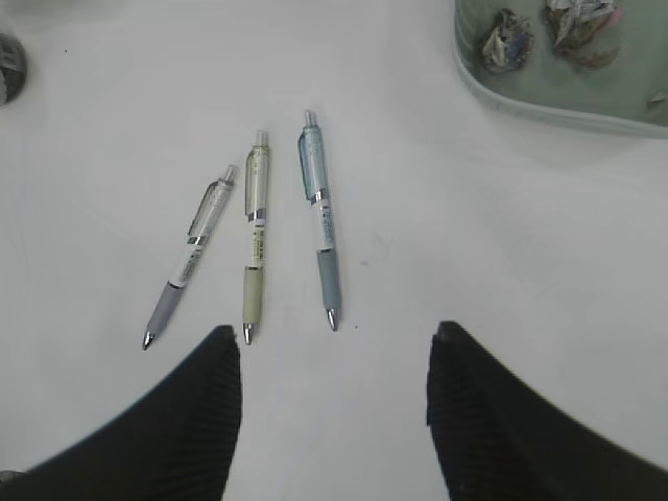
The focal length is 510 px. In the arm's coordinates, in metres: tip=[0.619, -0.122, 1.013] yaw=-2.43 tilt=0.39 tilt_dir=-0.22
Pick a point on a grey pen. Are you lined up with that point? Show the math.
Grey pen: pixel (219, 192)
Going straight down, the gripper lands at: (405, 230)
Error right in the picture ≈ -0.128 m
Error up in the picture ≈ 0.025 m
Picture right, in the arm's axes = (cos(yaw), sin(yaw)) = (cos(-2.43), sin(-2.43)) = (-0.757, -0.653)
Picture up, in the arm's axes = (-sin(yaw), cos(yaw)) = (0.653, -0.757)
Move = error right × picture right + error up × picture up = -0.128 × (-0.757, -0.653) + 0.025 × (0.653, -0.757) = (0.113, 0.065) m
New position = tip + move = (0.619, -0.122) + (0.113, 0.065) = (0.732, -0.057) m
Length of the move = √(0.113² + 0.065²) = 0.130 m
Lined up (within 0.02 m)? 0.130 ≥ 0.02, so no
